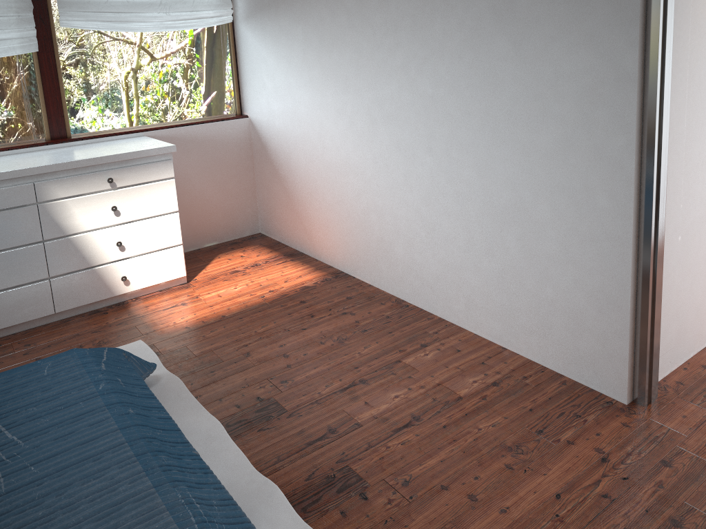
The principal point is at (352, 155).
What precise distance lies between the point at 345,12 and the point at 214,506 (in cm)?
249

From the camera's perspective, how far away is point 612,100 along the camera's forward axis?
2.16 metres

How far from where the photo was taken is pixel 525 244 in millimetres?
2587

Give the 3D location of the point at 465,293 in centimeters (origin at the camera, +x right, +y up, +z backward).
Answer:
(55, -68, -294)

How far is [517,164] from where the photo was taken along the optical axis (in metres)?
2.55

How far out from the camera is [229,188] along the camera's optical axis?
449 centimetres

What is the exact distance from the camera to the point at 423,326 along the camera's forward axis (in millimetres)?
3034

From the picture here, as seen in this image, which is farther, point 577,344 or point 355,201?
point 355,201

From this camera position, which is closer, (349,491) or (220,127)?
(349,491)

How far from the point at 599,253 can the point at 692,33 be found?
0.90m

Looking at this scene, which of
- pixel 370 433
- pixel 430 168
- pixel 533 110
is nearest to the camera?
pixel 370 433

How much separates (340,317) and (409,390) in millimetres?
764

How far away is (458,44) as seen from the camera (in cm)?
271

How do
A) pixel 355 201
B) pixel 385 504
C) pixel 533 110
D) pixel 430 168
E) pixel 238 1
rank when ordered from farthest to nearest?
pixel 238 1 → pixel 355 201 → pixel 430 168 → pixel 533 110 → pixel 385 504

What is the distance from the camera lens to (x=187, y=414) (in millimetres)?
2408

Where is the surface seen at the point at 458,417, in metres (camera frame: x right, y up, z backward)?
(0.40, -1.00, -2.30)

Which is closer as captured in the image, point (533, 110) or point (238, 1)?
point (533, 110)

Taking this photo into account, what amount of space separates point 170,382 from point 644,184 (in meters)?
2.10

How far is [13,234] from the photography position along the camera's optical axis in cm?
313

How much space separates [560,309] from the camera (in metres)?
2.49

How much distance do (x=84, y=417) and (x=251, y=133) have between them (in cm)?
278

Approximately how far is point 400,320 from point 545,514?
1.35 meters

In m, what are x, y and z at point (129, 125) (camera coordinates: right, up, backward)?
(-1.53, 0.20, -4.12)
